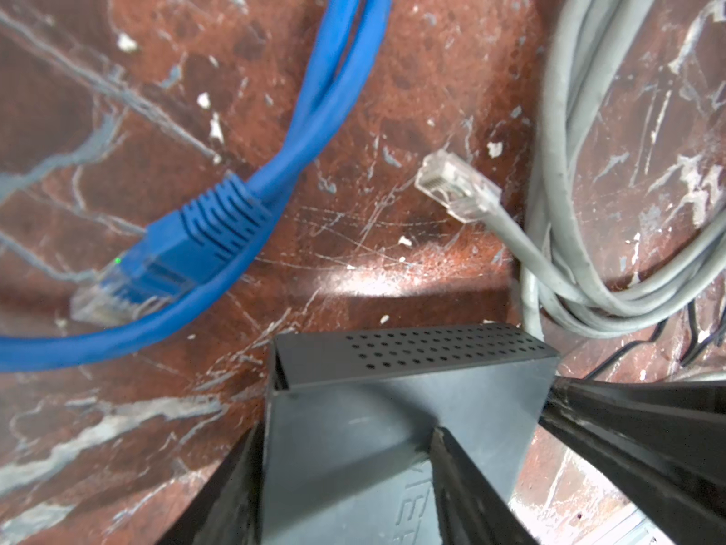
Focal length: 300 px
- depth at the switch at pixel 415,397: 85 millimeters
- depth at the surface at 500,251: 120 millimeters
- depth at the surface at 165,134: 65 millimeters
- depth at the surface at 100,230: 65 millimeters
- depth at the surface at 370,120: 83 millimeters
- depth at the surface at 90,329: 70 millimeters
